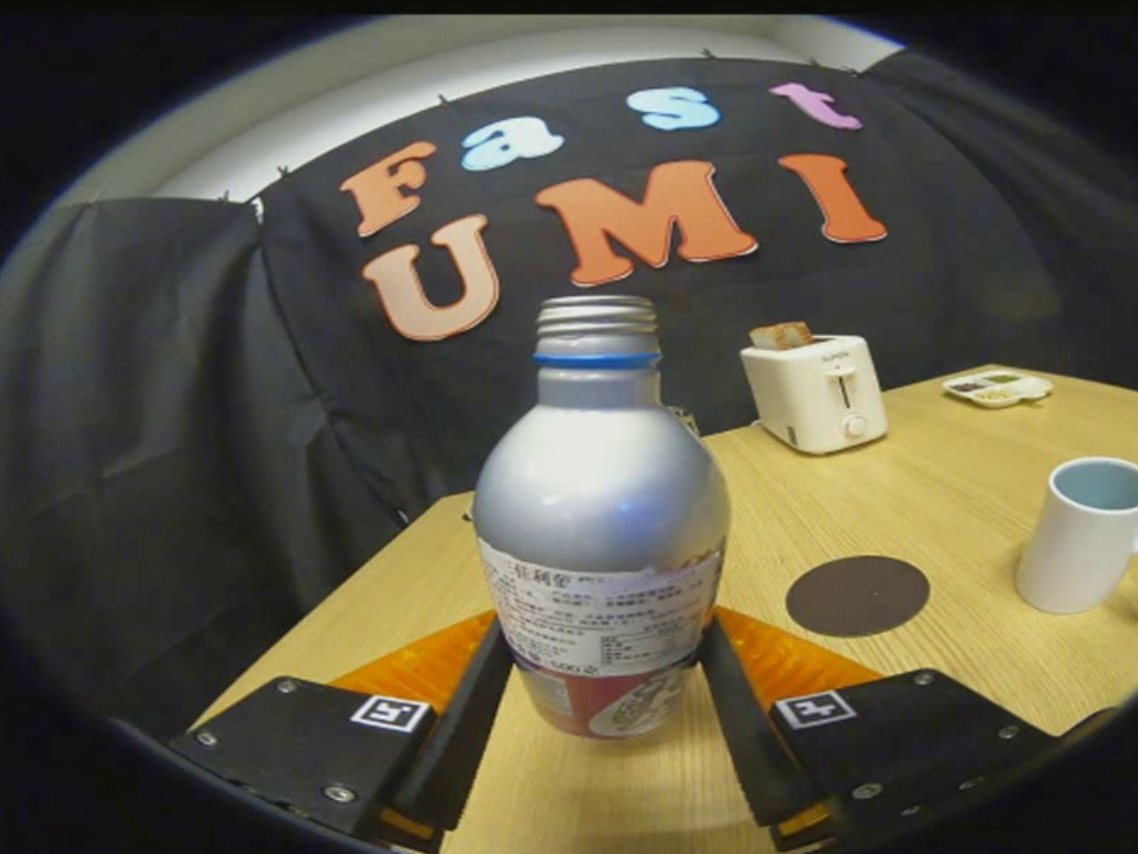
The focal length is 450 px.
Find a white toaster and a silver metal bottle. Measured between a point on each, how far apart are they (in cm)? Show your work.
White toaster: at (818, 390), depth ≈ 44.6 cm
Silver metal bottle: at (601, 507), depth ≈ 9.1 cm
Difference in the image plane ≈ 26.6 cm
Depth difference = 44.6 - 9.1 = 35.5 cm
Straight-line distance = √(difference in the image plane² + depth difference²) = √(26.6² + 35.5²) = 44.4 cm
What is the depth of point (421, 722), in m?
0.07
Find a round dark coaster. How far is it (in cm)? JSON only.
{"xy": [858, 594], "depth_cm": 23.4}
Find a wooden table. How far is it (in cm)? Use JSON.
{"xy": [941, 494], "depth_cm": 29.5}
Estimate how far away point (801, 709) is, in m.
0.07
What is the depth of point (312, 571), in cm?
81.8
